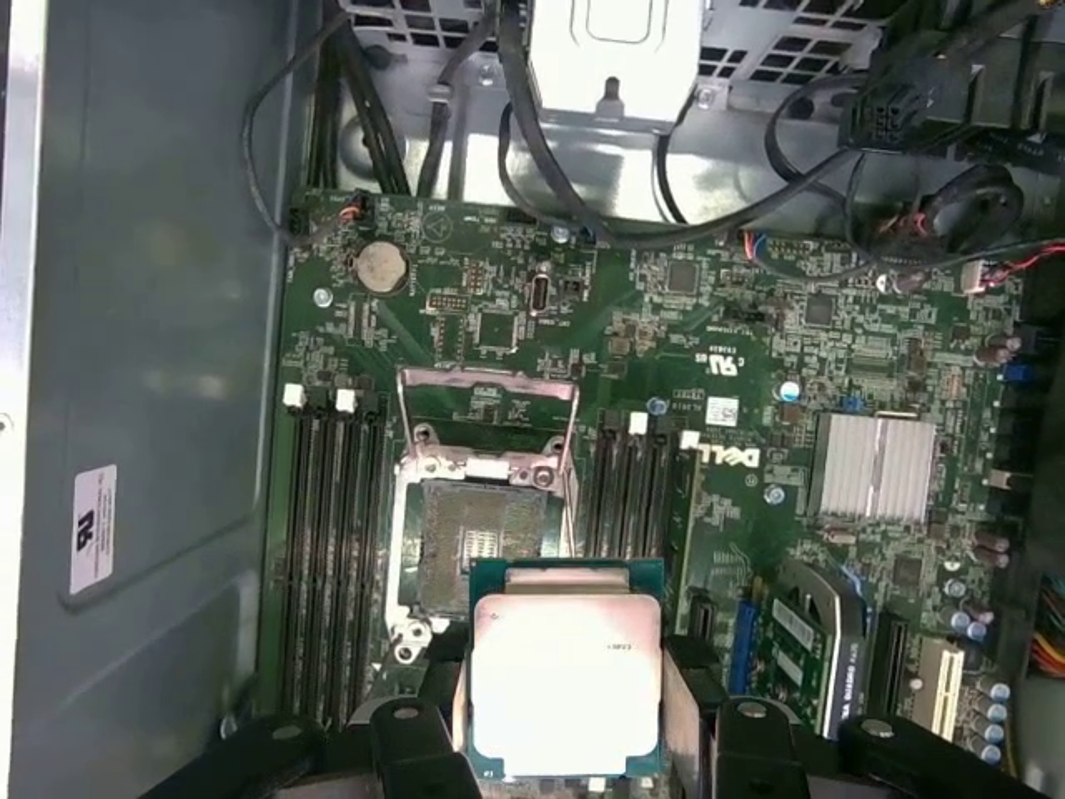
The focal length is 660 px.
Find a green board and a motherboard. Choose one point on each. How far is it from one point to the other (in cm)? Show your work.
Green board: at (689, 328), depth ≈ 27.4 cm
Motherboard: at (774, 433), depth ≈ 27.6 cm
Difference in the image plane ≈ 5.7 cm
Depth difference = 27.6 − 27.4 = 0.2 cm
Straight-line distance = √(difference in the image plane² + depth difference²) = √(5.7² + 0.2²) = 5.7 cm
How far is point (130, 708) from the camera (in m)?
0.193
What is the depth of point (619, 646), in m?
0.143
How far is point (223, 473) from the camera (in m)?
0.239
